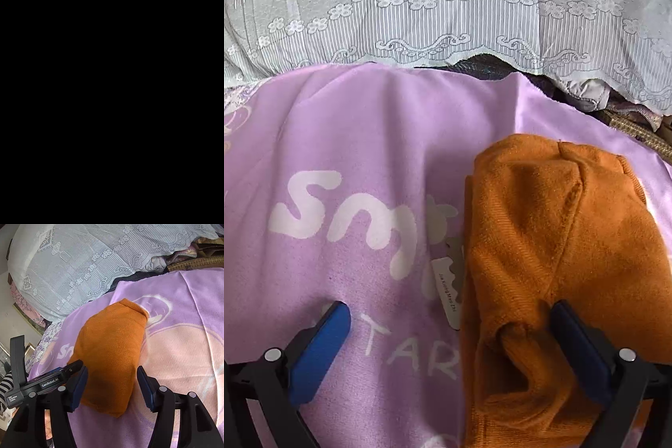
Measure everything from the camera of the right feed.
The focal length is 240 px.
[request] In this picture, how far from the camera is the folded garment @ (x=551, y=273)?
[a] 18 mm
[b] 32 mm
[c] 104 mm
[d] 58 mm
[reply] [c]
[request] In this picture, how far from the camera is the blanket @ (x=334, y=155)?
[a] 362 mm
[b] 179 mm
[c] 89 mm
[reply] [b]
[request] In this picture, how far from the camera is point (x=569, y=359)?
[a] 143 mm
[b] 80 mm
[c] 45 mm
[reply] [b]
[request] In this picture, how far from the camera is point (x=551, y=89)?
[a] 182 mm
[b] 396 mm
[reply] [b]
